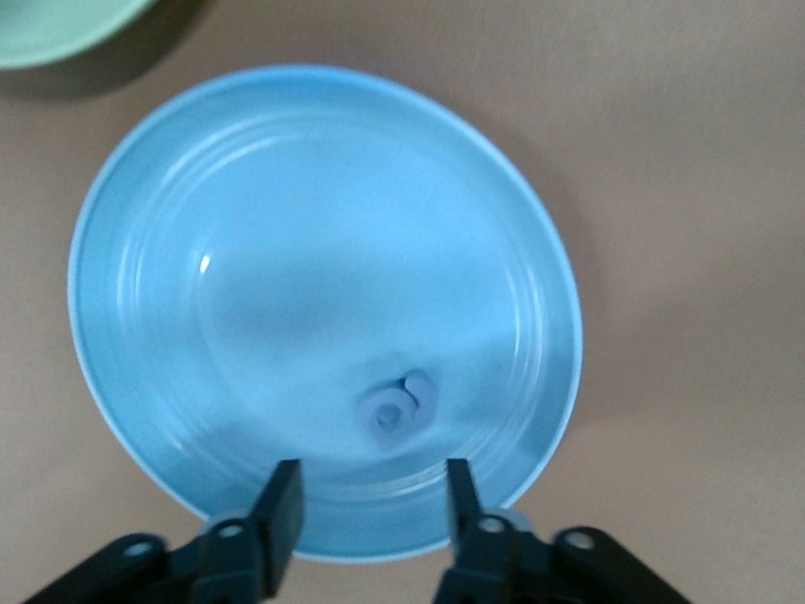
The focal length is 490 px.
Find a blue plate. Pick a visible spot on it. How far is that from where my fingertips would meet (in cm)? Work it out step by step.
Where the fingertips would meet: pixel (373, 481), depth ≈ 16.4 cm
Blue plate: pixel (320, 277), depth ≈ 19.5 cm
Ahead = object depth - fingertip depth = 19.5 - 16.4 = 3.1 cm
Right of the fingertips ≈ -2.3 cm
Down from the fingertips ≈ -7.0 cm
Straight-line distance = √(ahead² + right² + down²) = √(3.1² + (-2.3)² + (-7.0)²) = 8.0 cm
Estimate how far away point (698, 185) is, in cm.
17.4
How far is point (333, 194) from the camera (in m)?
0.185
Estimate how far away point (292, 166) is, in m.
0.183
